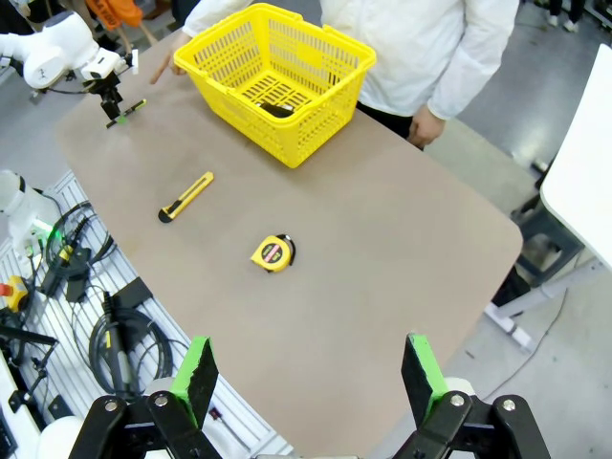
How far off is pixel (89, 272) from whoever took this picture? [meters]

Relative to the camera, pixel (89, 272) sits at a depth of 0.801 meters.

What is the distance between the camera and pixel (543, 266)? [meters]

The range from the camera to pixel (543, 266) is 1.493 meters.

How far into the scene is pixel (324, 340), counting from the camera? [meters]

Pixel (324, 340) has a depth from the camera of 0.568 meters.

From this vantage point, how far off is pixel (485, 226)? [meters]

In this image, the depth of pixel (485, 226) is roughly 0.629 meters.

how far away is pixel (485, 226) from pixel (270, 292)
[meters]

Between pixel (270, 292) and pixel (485, 226), the distance is 0.436 meters.

